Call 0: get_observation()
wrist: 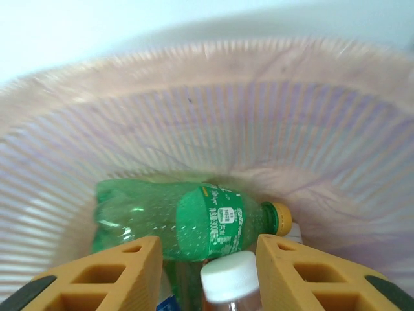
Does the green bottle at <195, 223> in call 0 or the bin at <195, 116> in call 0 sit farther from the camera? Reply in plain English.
Of the green bottle at <195, 223> in call 0 and the bin at <195, 116> in call 0, the camera is farther from the green bottle.

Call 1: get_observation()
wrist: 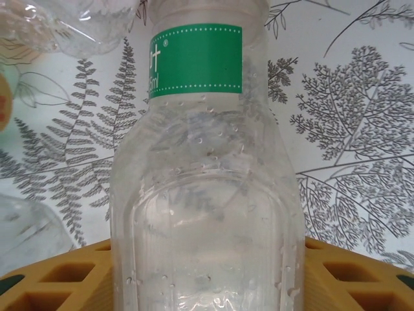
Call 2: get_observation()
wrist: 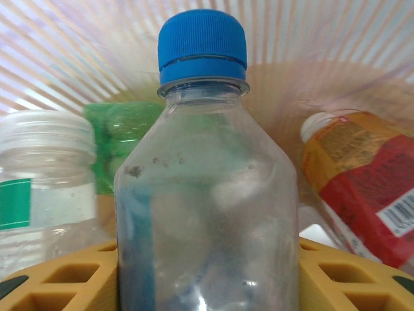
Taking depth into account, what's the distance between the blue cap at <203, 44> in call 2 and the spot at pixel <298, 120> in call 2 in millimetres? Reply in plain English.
The distance of the blue cap at <203, 44> in call 2 from the spot at pixel <298, 120> in call 2 is about 180 mm.

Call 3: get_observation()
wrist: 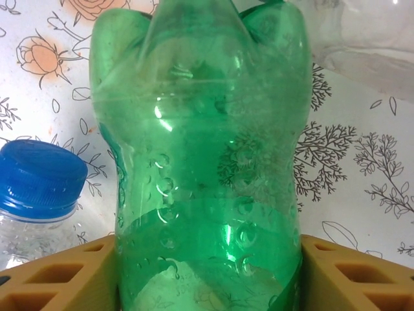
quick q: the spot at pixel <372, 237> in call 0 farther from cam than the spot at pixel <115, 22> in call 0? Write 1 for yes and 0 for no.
0

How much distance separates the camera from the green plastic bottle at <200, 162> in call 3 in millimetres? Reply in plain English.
From where the picture was taken, the green plastic bottle at <200, 162> in call 3 is about 65 mm away.

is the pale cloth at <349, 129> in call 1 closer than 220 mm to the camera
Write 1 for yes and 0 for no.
1

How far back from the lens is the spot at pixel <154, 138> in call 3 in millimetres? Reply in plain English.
The picture puts the spot at pixel <154, 138> in call 3 at a depth of 66 mm.

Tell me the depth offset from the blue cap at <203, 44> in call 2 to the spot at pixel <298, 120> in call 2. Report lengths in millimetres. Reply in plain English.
The spot at pixel <298, 120> in call 2 is more remote from the camera than the blue cap at <203, 44> in call 2 by 160 mm.

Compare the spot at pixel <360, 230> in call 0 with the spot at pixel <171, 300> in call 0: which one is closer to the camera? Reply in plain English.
Of the two, the spot at pixel <360, 230> in call 0 and the spot at pixel <171, 300> in call 0, the one nearest the camera is the spot at pixel <360, 230> in call 0.

